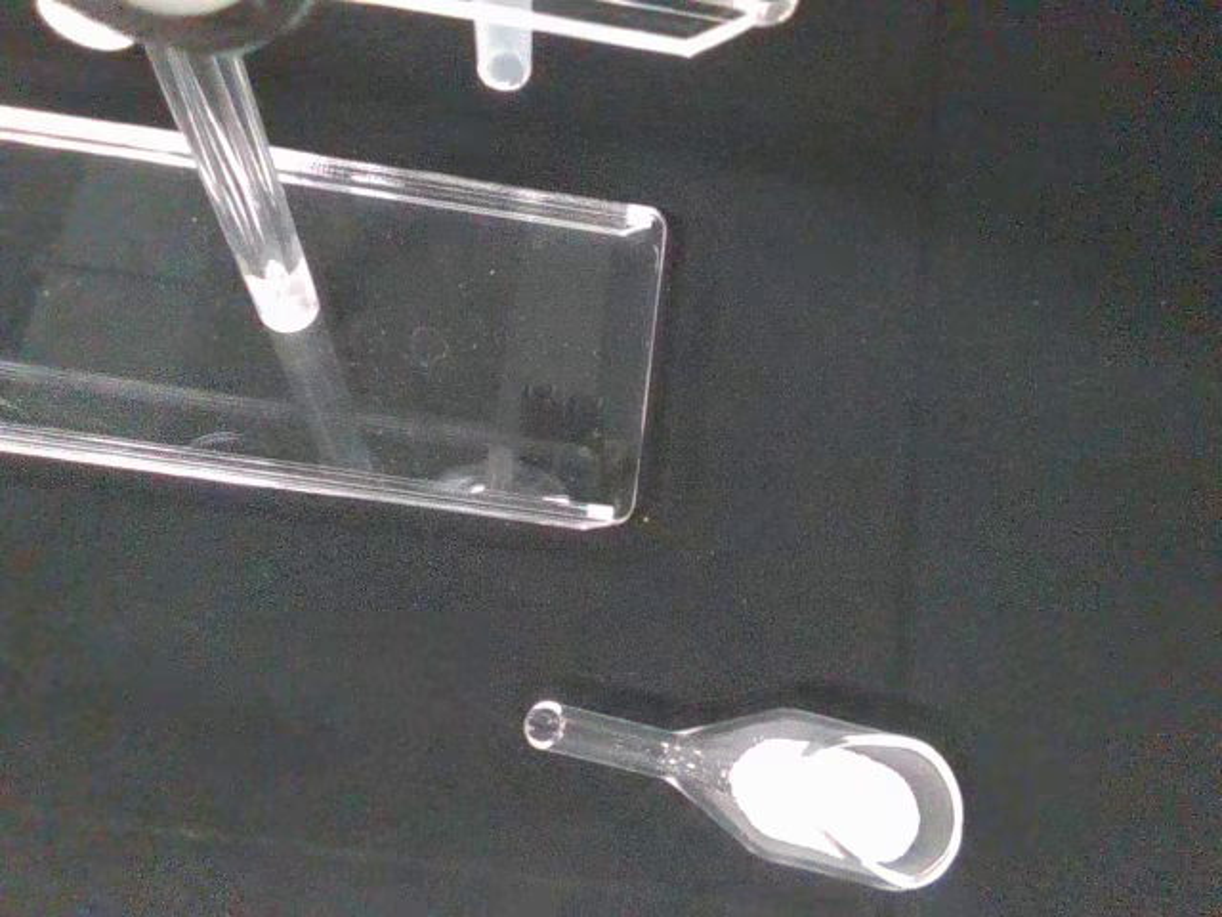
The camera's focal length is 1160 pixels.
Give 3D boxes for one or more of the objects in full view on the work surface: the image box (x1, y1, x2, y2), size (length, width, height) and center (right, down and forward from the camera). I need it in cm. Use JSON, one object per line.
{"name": "clear glass weighing funnel", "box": [523, 701, 962, 890], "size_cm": [10.4, 3.4, 1.7], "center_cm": [3.2, 7.5, 28.1]}

